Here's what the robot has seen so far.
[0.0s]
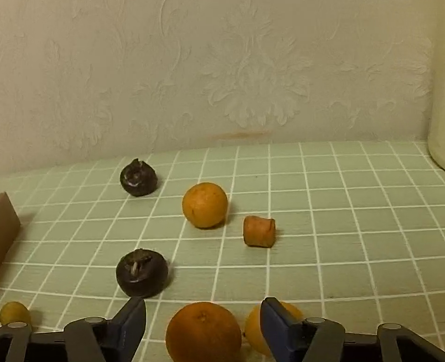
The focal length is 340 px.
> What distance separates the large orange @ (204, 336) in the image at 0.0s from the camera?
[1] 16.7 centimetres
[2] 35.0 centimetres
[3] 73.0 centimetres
1
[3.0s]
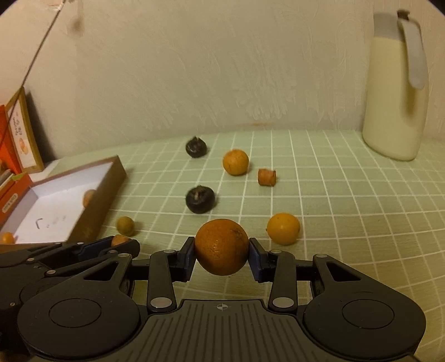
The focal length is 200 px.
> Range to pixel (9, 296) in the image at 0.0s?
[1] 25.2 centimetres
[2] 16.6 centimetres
1
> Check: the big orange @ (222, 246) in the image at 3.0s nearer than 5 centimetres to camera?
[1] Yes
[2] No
2
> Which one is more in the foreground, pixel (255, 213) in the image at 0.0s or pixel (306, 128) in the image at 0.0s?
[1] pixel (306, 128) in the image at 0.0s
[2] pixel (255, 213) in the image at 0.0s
2
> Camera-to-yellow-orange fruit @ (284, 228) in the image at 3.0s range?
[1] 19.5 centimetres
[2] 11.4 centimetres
1
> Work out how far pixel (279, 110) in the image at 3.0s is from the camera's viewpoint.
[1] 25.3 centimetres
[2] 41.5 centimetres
2
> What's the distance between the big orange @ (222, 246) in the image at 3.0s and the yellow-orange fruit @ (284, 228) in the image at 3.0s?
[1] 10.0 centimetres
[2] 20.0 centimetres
1
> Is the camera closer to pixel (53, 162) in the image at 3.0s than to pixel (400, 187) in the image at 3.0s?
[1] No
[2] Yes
1
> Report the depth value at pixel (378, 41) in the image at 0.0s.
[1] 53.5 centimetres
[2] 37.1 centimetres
2
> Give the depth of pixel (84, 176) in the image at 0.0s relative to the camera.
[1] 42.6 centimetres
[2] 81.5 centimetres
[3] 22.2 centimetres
1
